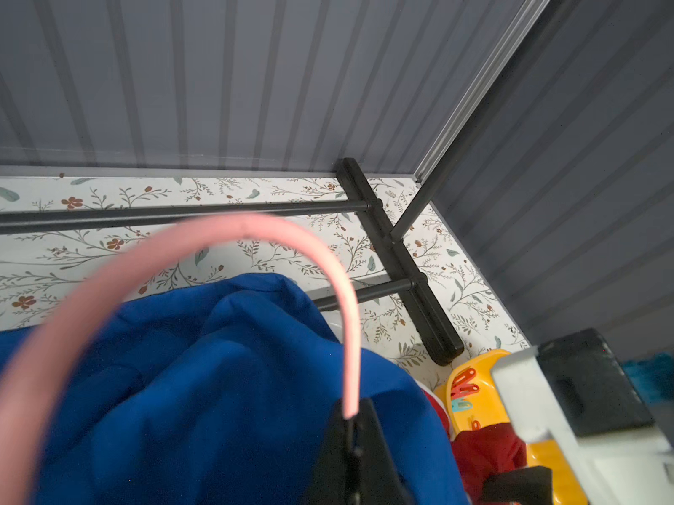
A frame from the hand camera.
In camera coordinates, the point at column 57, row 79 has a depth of 13 inches.
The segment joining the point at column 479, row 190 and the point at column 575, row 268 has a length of 9 inches.
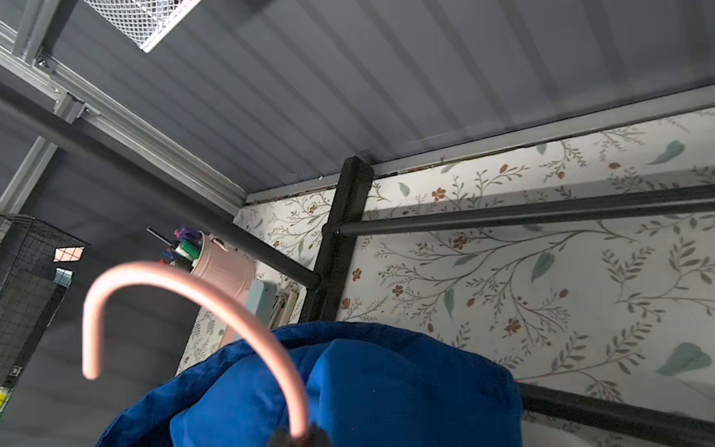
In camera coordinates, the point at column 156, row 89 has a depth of 25 inches.
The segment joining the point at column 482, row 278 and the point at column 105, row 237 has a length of 26 inches.
